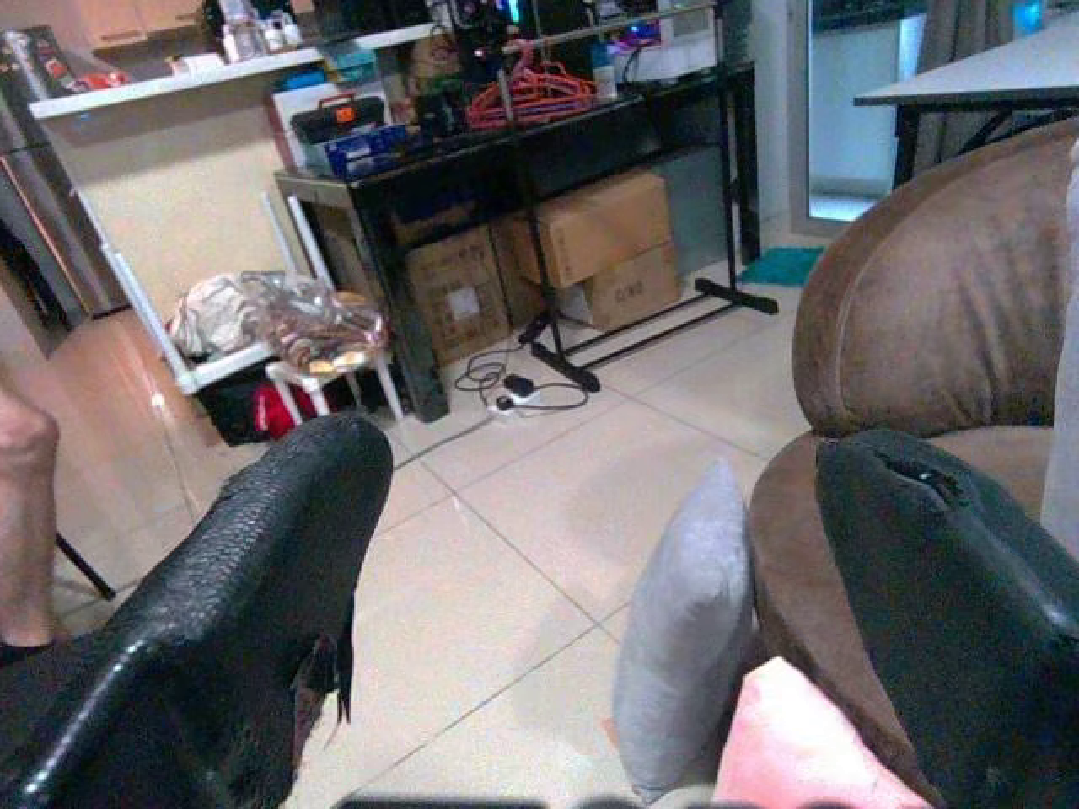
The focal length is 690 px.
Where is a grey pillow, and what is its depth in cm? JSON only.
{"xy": [692, 610], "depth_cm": 77.7}
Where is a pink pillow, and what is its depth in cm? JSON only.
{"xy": [796, 754], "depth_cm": 63.6}
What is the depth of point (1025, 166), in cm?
84.2
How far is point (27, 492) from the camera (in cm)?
112.8
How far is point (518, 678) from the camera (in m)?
1.166
